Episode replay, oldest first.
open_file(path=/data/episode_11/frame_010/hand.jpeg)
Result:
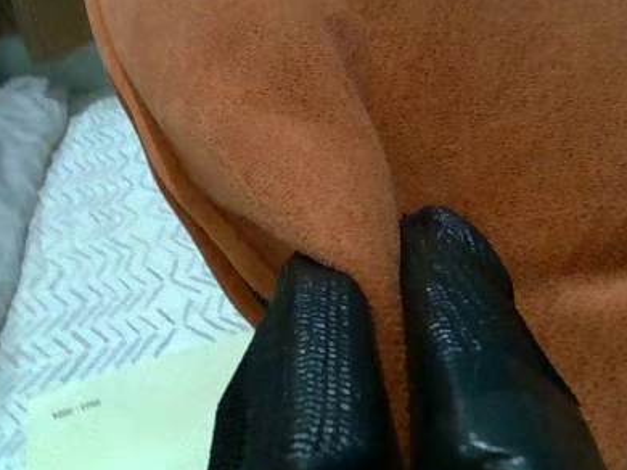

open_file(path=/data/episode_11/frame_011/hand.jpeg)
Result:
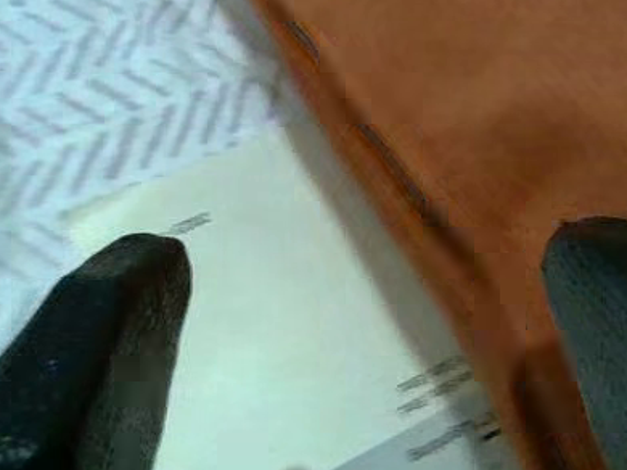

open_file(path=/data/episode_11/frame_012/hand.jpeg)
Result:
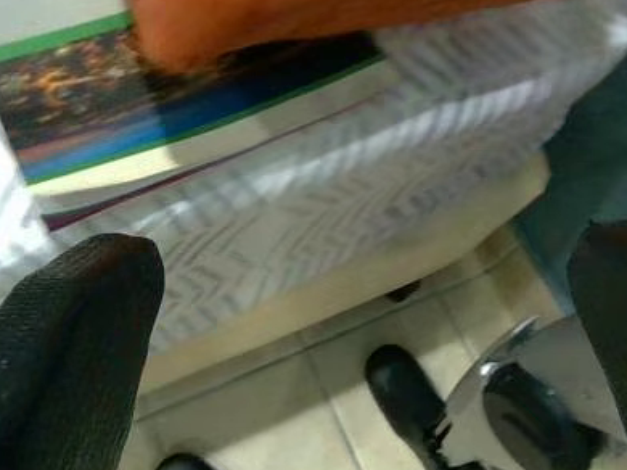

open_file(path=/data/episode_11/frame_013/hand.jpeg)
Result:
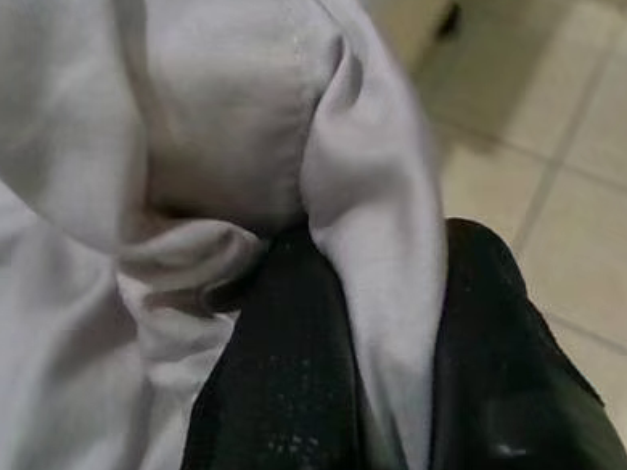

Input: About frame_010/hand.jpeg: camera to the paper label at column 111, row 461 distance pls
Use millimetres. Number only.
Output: 473
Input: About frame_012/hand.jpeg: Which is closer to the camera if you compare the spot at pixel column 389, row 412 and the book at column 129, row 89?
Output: book at column 129, row 89
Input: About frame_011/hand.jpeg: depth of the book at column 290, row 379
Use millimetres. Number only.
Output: 249
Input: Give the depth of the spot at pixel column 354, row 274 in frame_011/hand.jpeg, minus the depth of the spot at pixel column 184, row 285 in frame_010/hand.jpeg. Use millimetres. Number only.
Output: -363
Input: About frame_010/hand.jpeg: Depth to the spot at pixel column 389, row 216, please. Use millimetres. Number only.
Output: 82
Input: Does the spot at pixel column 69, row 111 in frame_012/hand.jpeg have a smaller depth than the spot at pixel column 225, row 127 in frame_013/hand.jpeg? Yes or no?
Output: No
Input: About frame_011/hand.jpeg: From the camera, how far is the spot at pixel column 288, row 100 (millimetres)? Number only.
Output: 313
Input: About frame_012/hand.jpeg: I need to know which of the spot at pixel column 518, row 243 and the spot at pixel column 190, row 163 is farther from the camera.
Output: spot at pixel column 518, row 243
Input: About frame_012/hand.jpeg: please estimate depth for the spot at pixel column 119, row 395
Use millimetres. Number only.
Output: 87
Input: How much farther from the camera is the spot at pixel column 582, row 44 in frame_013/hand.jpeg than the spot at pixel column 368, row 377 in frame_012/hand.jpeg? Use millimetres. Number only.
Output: 152
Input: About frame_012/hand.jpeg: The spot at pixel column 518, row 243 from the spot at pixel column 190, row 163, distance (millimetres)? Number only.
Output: 565
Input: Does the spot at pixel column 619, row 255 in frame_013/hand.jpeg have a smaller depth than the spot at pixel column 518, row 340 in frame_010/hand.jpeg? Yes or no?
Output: No
